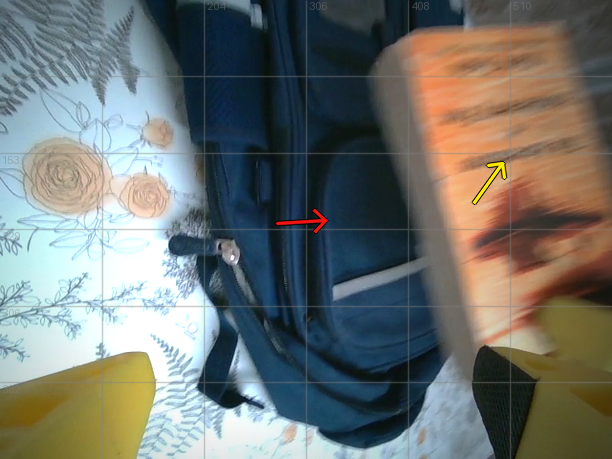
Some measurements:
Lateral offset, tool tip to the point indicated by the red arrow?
right 0.008 metres
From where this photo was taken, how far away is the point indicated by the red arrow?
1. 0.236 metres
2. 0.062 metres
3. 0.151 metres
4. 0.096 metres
1
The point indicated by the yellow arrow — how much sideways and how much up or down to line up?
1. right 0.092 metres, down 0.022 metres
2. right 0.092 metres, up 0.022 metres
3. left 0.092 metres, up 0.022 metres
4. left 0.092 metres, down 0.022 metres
2
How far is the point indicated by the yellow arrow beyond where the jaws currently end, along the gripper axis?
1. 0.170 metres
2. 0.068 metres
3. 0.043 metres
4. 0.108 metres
4
